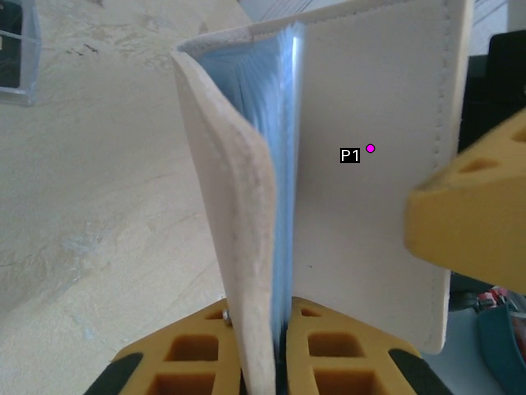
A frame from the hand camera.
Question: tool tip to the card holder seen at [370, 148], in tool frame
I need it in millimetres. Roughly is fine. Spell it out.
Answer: thirty-one millimetres right / forty-four millimetres up / nineteen millimetres forward

